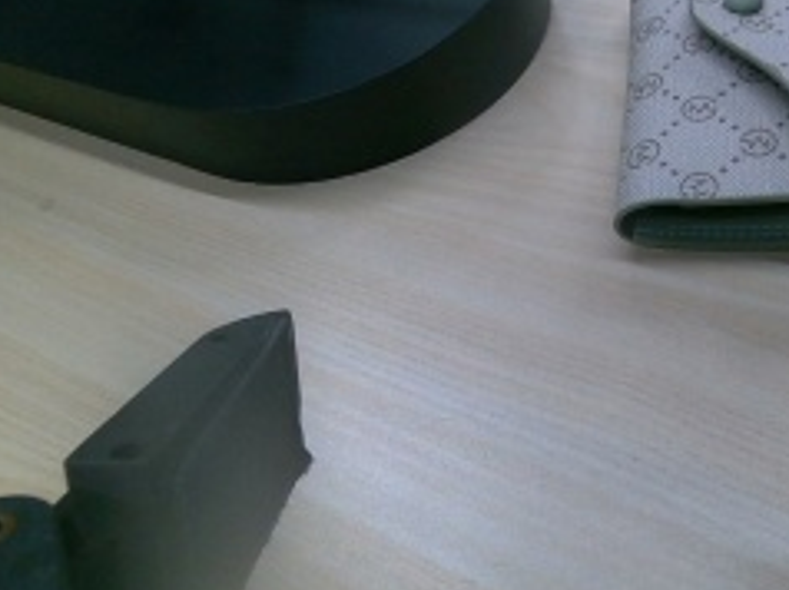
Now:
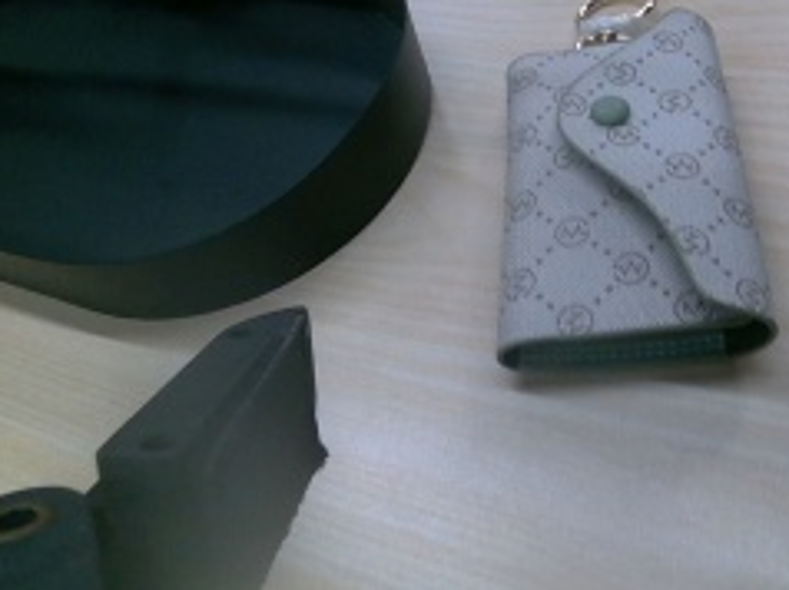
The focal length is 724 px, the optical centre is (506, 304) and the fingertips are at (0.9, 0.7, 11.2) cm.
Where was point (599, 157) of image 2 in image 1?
[733, 38]
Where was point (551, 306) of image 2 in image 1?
[675, 173]
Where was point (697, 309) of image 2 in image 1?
out of view
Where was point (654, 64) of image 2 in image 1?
out of view
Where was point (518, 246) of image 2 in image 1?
[643, 121]
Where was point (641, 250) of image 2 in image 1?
[770, 127]
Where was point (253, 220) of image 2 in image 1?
[364, 89]
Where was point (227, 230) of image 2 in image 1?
[336, 95]
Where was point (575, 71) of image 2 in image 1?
out of view
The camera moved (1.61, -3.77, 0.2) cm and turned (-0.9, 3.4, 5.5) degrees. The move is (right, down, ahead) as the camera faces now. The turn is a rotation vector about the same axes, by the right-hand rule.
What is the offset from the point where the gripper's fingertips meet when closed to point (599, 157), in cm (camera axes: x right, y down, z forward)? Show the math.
In image 1: (733, 38)
Lens distortion: small
Corrected for the turn = (733, 38) rotated by (0.9, -3.4, -5.5) degrees = (661, 11)
Disparity in y = 11 − 157 = -146 px
Pixels from centre = 11 − 304 = -293 px
Depth = (focal length × move down − pixels from centre × move ahead) ÷ disparity = (724 × (-3.77) − (-293) × 0.2) ÷ (-146) = (-2729.48 − (-58.6)) ÷ (-146) = -2670.88 ÷ (-146) = 18.3 cm
Right of the camera = (x − centre x) × depth ÷ focal length = (599 − 506) × 18.3 ÷ 724 = 2.4 cm
Down from the camera = (y − centre y) × depth ÷ focal length = (157 − 304) × 18.3 ÷ 724 = -3.7 cm
From the fingertips = (right, down, depth) − fingertips = (2.4, -3.7, 18.3) − (0.9, 0.7, 11.2) = (1.5, -4.4, 7.1) cm
Would closing now pinch that exact spot? no
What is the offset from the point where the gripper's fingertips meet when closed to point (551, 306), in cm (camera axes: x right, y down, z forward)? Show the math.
In image 1: (675, 173)
Lens distortion: small
Corrected for the turn = (675, 173) rotated by (0.9, -3.4, -5.5) degrees = (617, 149)
Disparity in y = 149 − 306 = -157 px
Pixels from centre = 149 − 304 = -155 px
Depth = (focal length × move down − pixels from centre × move ahead) ÷ disparity = (724 × (-3.77) − (-155) × 0.2) ÷ (-157) = (-2729.48 − (-31)) ÷ (-157) = -2698.48 ÷ (-157) = 17.2 cm
Right of the camera = (x − centre x) × depth ÷ focal length = (551 − 506) × 17.2 ÷ 724 = 1.1 cm
Down from the camera = (y − centre y) × depth ÷ focal length = (306 − 304) × 17.2 ÷ 724 = 0.0 cm
From the fingertips = (right, down, depth) − fingertips = (1.1, 0.0, 17.2) − (0.9, 0.7, 11.2) = (0.2, -0.7, 6.0) cm
Would closing now pinch that exact spot? no
